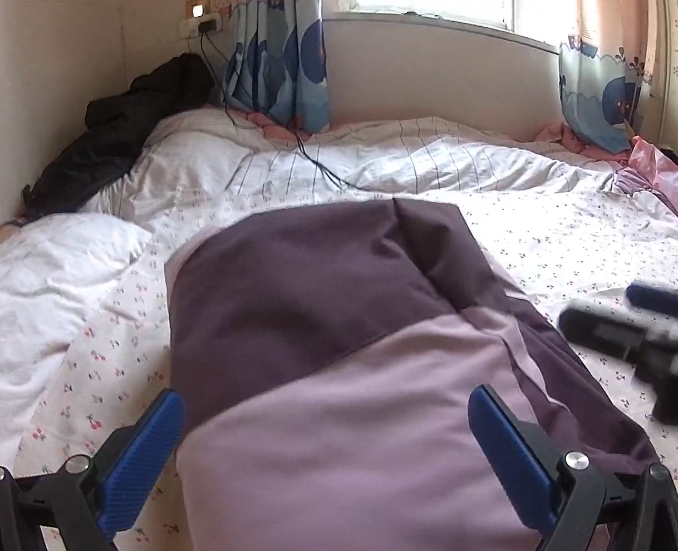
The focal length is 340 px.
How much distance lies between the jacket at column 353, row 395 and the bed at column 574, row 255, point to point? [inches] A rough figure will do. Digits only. 22
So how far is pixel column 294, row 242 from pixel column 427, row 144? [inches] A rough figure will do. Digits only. 31
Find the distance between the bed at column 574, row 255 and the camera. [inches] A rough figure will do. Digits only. 20
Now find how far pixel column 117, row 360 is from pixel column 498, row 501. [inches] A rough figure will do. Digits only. 15
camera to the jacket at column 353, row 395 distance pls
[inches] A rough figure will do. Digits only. 6
